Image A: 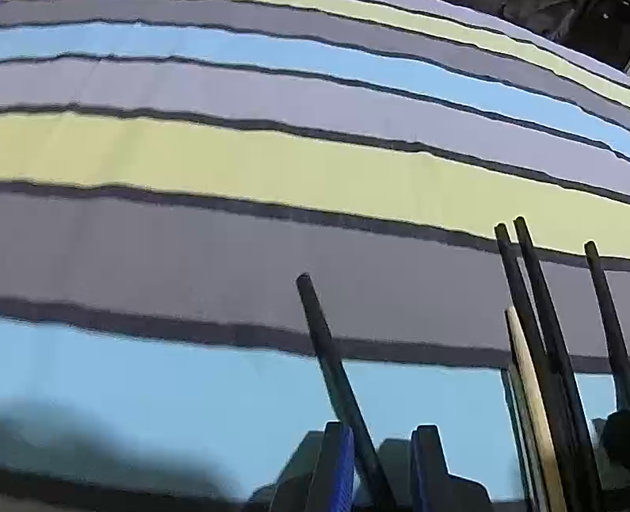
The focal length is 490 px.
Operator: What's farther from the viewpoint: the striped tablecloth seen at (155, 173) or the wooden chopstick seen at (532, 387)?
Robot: the striped tablecloth
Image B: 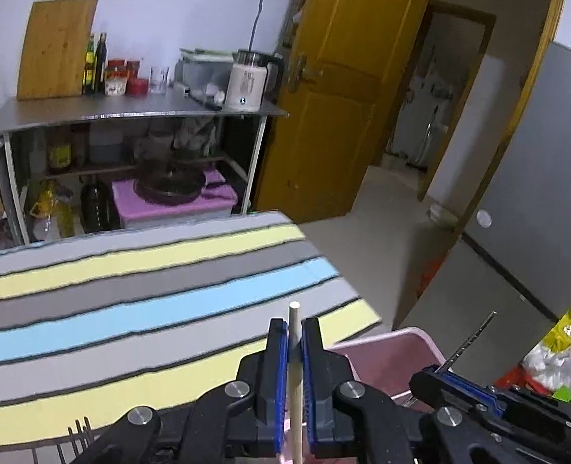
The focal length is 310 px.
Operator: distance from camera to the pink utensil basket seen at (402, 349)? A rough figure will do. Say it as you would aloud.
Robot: twenty-five centimetres
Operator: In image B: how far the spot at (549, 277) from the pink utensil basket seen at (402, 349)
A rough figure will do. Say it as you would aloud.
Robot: eighty-seven centimetres
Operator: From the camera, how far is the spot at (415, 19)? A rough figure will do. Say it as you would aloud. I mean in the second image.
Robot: one hundred forty-one centimetres
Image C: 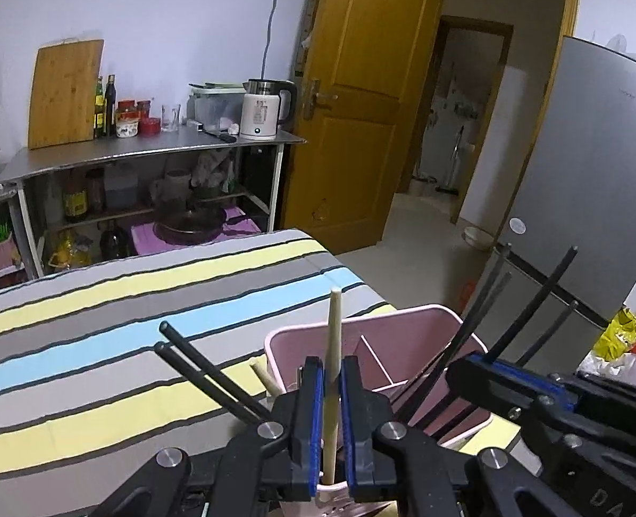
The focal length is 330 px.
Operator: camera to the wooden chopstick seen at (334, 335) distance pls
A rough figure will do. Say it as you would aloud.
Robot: twelve centimetres
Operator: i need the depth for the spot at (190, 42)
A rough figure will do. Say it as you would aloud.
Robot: one hundred sixteen centimetres
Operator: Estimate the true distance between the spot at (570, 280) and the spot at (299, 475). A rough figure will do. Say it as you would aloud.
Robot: one hundred six centimetres
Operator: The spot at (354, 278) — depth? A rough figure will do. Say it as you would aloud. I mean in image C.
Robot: fifty-one centimetres
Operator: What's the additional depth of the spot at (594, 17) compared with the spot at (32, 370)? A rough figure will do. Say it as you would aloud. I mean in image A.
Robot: one hundred thirteen centimetres
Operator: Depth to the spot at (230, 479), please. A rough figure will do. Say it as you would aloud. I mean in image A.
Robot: eleven centimetres
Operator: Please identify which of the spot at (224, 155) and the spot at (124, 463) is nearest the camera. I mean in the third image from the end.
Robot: the spot at (124, 463)
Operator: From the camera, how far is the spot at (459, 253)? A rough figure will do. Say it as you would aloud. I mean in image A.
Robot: eighteen centimetres
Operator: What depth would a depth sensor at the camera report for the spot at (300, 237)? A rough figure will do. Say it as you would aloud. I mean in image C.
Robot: sixty-one centimetres
